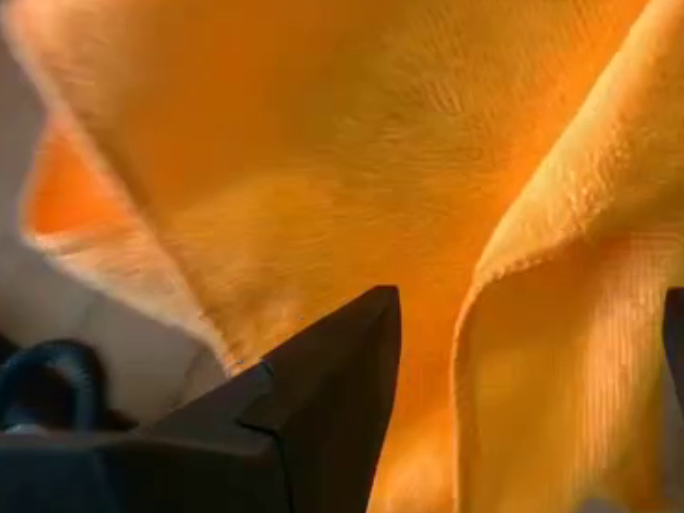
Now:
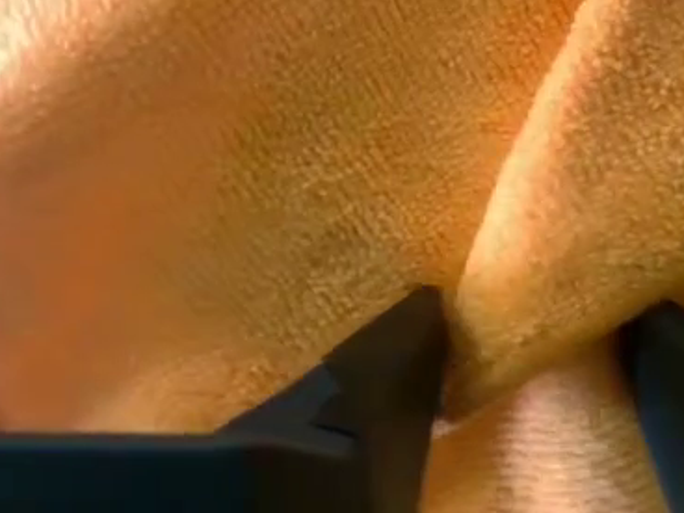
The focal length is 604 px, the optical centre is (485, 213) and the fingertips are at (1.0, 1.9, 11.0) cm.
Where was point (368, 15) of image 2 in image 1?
out of view
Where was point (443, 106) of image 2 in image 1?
[513, 12]
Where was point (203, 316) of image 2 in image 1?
[300, 138]
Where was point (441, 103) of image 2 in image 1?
[512, 9]
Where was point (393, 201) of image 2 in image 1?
[459, 79]
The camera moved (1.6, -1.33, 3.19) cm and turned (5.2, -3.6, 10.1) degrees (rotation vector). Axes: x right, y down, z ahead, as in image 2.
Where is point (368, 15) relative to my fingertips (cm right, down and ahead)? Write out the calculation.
Same point in image 1: out of view, so can't triangulate
Depth by eye ≈ 9.6 cm
Right of the camera = (x - centre x) × depth / focal length = (368 - 485) × 9.6 / 604 = -1.9 cm
Down from the camera = (y - centre y) × depth / focal length = (15 - 213) × 9.6 / 604 = -3.1 cm
From the fingertips = (right, down, depth) - fingertips = (-1.9, -3.1, 9.6) - (1.0, 1.9, 11.0) = (-2.9, -5.0, -1.4) cm
Between the fingers? no
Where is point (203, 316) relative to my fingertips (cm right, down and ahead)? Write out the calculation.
Same point in image 1: (300, 138)
Lens distortion: small
Without the rotation = (300, 138) rotated by (-5.2, 3.6, -10.1) degrees = (336, 223)
Disparity in x = 336 - 203 = 133 px
Pixels from centre = 336 - 485 = -149 px
Depth = (focal length × move right - pixels from centre × move ahead) / disparity = (604 × 1.6 - (-149) × 3.19) / 133 = (966.4 - (-475.31)) / 133 = 1441.71 / 133 = 10.8 cm
Right of the camera = (x - centre x) × depth / focal length = (203 - 485) × 10.8 / 604 = -5.0 cm
Down from the camera = (y - centre y) × depth / focal length = (316 - 213) × 10.8 / 604 = 1.8 cm
From the fingertips = (right, down, depth) - fingertips = (-5.0, 1.8, 10.8) - (1.0, 1.9, 11.0) = (-6.0, -0.1, -0.2) cm
Between the fingers? no
